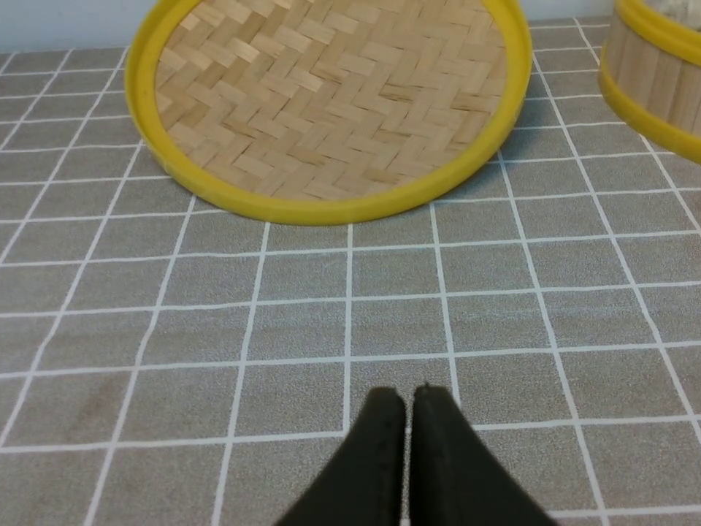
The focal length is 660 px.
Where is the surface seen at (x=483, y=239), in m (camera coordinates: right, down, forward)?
(0.073, -0.013, 0.357)

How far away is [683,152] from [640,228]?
0.270 feet

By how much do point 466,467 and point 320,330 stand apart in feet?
0.757

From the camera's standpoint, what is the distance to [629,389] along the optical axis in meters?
0.275

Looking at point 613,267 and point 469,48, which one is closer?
point 613,267

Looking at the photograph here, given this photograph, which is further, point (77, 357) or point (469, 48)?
point (469, 48)

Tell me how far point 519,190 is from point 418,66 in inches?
4.85

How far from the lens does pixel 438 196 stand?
1.272ft

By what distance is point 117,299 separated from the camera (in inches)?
13.43

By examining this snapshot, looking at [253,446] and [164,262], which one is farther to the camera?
[164,262]

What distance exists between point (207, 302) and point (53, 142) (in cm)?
20.8

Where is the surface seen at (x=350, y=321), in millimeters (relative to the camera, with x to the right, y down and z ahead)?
(0, 28, 317)

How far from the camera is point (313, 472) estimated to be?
25.8 centimetres

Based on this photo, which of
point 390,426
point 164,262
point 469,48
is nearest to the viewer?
point 390,426

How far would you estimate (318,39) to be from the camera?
475mm

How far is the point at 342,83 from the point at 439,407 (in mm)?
382

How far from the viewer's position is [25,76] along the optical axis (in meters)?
0.544

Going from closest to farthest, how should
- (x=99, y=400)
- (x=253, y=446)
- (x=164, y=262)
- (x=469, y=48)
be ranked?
(x=253, y=446) → (x=99, y=400) → (x=164, y=262) → (x=469, y=48)

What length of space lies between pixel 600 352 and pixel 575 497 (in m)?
0.075

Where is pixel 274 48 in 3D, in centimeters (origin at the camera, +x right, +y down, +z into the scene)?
(-5.2, -14.9, 46.7)

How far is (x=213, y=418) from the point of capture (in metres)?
0.281

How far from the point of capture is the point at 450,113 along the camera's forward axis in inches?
16.48

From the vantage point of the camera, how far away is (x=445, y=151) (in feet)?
1.300
